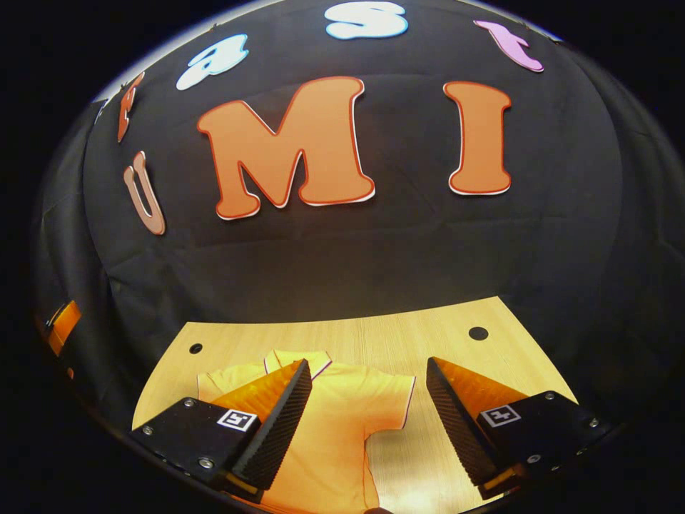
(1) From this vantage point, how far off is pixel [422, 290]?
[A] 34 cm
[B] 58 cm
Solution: B
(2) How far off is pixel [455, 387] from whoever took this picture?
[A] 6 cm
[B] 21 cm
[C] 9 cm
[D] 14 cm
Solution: C
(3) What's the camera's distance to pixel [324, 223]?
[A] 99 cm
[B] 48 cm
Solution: B
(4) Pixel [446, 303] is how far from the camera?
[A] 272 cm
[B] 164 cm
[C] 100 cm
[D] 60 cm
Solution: D
